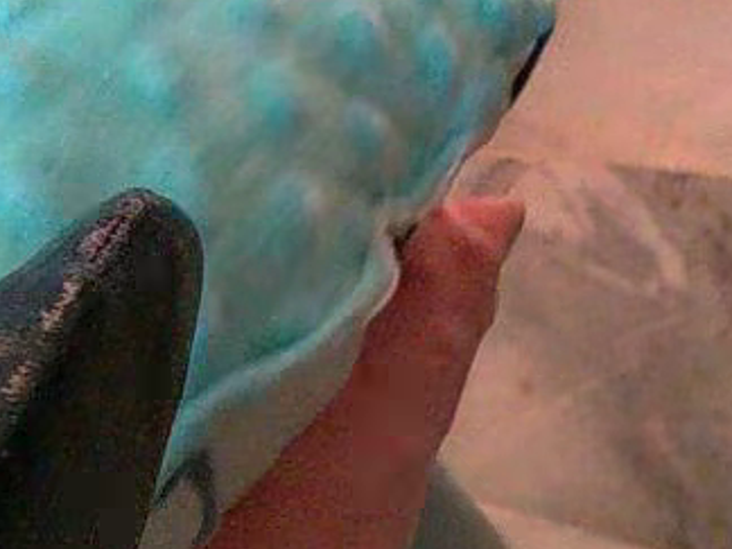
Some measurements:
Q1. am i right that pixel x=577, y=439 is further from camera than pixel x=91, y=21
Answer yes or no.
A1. Yes

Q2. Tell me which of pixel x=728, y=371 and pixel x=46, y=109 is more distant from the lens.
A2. Pixel x=728, y=371

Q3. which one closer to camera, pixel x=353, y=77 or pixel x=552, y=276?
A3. Pixel x=353, y=77

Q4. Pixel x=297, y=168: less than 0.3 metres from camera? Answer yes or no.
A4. Yes

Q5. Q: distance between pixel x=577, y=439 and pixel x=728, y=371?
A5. Roughly 0.120 metres

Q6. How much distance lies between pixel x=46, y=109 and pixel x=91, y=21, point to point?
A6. Roughly 0.029 metres

